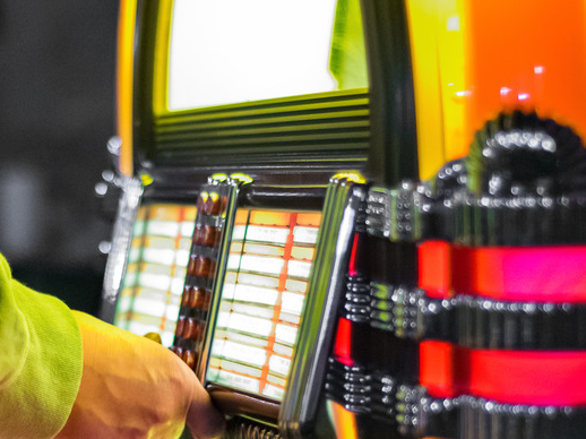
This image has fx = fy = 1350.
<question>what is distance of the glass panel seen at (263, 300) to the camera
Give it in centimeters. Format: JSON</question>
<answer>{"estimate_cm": 106.4}</answer>
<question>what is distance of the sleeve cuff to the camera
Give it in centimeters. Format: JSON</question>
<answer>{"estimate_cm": 86.5}</answer>
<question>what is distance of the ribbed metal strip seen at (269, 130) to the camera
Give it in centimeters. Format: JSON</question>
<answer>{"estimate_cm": 108.4}</answer>
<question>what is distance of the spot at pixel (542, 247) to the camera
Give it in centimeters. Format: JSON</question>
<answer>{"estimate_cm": 84.6}</answer>
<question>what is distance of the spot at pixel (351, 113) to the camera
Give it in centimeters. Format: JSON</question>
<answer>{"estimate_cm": 97.2}</answer>
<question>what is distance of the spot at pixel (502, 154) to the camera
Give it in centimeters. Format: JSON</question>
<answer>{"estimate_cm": 85.6}</answer>
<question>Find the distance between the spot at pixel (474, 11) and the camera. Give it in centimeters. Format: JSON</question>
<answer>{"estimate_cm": 87.0}</answer>
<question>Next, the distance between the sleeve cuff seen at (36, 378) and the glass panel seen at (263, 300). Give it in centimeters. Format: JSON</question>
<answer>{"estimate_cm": 26.1}</answer>
